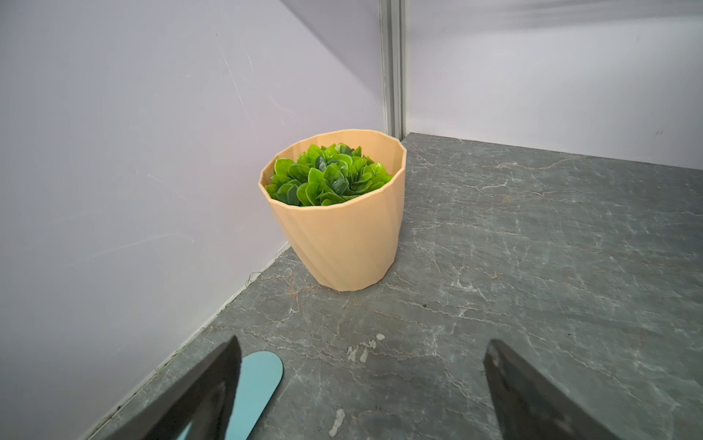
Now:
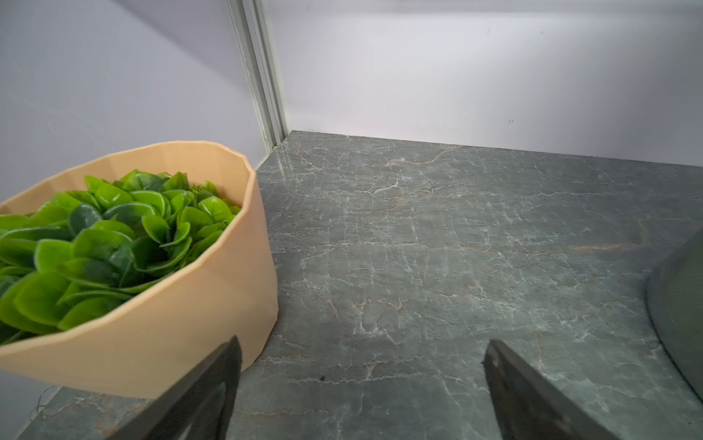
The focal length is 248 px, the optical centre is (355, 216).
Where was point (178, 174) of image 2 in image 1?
[359, 147]
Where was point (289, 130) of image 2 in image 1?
[407, 132]
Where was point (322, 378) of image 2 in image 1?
[424, 306]
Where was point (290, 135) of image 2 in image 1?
[408, 136]
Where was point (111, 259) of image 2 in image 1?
[333, 184]
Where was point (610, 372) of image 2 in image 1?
out of view
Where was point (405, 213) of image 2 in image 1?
[510, 209]
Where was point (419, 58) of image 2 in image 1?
[548, 68]
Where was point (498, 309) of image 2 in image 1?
[598, 301]
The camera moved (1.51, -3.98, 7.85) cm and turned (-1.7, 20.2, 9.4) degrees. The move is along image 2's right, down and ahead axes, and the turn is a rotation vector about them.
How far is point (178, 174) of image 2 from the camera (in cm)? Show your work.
In image 1: (359, 147)
Lens distortion: small
Corrected for the turn = (359, 147) rotated by (1.7, -20.2, -9.4) degrees = (255, 142)
Shift in x = 255 - 178 = 77 px
Pixels from centre = 255 - 355 = -100 px
Depth = (focal length * move right - pixels from centre * move ahead) / shift = (248 * 1.51 - (-100) * 7.85) / 77 = (374.48 - (-785)) / 77 = 1159.48 / 77 = 15.1 cm
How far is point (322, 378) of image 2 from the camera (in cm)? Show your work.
In image 1: (424, 306)
Lens distortion: small, but non-square pixels can throw off triangulation
Estimated depth ~ 18.0 cm
